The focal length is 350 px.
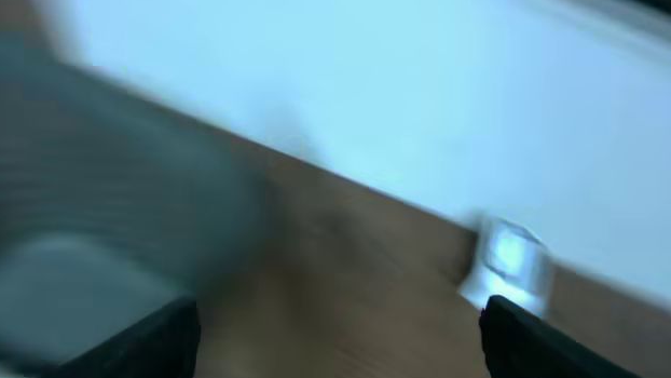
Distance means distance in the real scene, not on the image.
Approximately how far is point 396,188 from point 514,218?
198 millimetres

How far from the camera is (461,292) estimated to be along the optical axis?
21.65 inches

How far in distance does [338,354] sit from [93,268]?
1.036ft

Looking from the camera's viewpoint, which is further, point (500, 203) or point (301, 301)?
point (500, 203)

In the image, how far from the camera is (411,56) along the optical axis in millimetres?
433

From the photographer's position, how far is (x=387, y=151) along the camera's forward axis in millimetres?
550

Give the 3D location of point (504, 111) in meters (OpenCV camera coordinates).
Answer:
(0.217, -0.099, 0.447)

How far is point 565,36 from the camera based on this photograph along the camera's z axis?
1.210 ft

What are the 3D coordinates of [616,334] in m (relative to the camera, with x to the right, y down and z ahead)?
(0.471, 0.243, 0.576)

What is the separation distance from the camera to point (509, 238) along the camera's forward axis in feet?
1.730

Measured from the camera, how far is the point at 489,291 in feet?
1.681

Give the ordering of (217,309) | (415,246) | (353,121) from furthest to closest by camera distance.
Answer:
1. (415,246)
2. (353,121)
3. (217,309)

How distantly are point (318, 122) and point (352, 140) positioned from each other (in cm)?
6.0

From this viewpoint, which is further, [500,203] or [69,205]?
[500,203]

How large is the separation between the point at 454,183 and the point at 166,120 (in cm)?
49.6

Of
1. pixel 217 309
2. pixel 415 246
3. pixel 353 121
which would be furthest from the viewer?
pixel 415 246

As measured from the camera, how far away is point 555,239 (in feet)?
1.897

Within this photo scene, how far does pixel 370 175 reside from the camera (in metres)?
0.599

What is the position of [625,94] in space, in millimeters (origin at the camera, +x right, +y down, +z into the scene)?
(327, -107, 390)

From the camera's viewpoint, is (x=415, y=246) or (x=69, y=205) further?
(x=415, y=246)

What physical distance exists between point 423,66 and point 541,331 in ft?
1.363

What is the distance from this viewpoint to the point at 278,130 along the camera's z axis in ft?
1.933

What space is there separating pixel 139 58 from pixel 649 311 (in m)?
0.990
